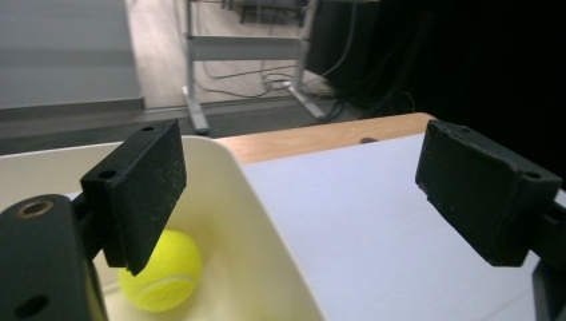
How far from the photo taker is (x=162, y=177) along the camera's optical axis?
0.085m

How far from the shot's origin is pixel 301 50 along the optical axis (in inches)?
78.61

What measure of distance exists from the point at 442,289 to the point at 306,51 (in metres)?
1.888

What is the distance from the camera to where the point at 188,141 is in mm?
225

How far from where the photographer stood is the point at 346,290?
0.300 meters

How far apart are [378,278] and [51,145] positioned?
1.570 metres

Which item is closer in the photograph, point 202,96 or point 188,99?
point 188,99

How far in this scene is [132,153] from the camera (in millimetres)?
75

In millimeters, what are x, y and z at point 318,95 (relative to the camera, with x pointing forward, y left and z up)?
(2205, -270, 494)

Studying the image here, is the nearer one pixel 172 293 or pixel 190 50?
pixel 172 293

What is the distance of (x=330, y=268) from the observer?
0.318 m

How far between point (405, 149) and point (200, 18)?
3499mm

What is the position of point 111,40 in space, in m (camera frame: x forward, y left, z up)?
(1.342, 0.800, 0.559)

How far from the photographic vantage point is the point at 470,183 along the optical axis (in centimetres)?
7.9

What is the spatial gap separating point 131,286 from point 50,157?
111 millimetres

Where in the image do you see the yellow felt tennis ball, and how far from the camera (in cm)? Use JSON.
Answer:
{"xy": [160, 269], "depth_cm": 22.3}

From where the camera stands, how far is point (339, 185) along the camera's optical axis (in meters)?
0.430

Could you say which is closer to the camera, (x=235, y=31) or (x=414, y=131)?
(x=414, y=131)
